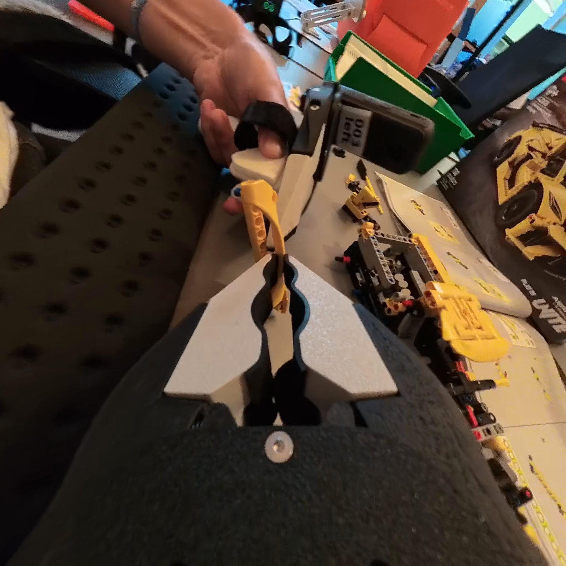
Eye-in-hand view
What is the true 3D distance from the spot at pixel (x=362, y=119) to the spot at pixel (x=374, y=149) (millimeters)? ~27 mm
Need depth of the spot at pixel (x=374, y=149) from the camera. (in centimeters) ~22.1 cm
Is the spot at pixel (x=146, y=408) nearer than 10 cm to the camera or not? yes
